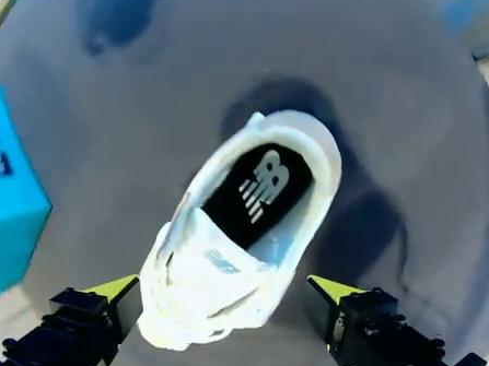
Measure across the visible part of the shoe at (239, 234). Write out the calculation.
Actual size ≈ 8.8 cm
Edge pixels: (179, 203), (297, 264)
Size in pixels = √((297 - 179)² + (264 - 203)²) = 133 px
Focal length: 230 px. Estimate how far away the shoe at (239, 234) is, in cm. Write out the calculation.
Distance = focal length × actual size / size in pixels = 230 × 8.8 / 133 = 15.2 cm
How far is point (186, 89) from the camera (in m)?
0.228
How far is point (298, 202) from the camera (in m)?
0.181
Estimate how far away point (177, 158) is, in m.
0.241
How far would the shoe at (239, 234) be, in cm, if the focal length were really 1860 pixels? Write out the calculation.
Distance = focal length × actual size / size in pixels = 1860 × 8.8 / 133 = 123.1 cm
